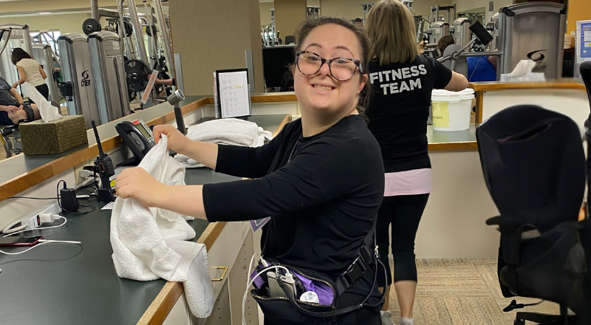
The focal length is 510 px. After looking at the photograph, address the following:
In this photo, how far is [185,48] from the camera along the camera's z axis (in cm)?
386

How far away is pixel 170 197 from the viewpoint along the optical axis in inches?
40.6

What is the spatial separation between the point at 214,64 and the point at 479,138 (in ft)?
10.1

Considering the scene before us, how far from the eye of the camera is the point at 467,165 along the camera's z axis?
3.01m

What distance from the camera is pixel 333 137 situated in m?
1.06

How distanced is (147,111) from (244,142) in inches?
36.4

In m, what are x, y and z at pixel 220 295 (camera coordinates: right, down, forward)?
(-0.29, 0.50, 1.93)

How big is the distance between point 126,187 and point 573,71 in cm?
445

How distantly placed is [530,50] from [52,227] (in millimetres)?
4280

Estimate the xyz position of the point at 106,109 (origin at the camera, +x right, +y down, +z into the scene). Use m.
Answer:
(-1.96, -0.55, 5.28)

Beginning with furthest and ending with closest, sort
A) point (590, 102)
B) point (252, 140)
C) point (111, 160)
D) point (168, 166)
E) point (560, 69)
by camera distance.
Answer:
point (560, 69) > point (252, 140) > point (111, 160) > point (168, 166) > point (590, 102)

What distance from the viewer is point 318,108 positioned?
1110 mm

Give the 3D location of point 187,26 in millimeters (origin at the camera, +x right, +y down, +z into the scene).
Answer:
(-813, -1024, 3816)

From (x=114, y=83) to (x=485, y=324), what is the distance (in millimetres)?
4250

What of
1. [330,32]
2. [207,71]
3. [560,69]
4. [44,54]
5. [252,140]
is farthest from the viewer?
[44,54]

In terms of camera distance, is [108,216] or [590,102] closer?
[590,102]

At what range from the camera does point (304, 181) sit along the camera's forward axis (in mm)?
1008

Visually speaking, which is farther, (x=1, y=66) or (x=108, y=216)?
(x=1, y=66)

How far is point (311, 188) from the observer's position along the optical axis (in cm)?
101

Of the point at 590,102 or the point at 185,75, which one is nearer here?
the point at 590,102

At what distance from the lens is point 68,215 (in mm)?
1595

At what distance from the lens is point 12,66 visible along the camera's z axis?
10844 mm

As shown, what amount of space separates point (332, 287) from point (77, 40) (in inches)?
185
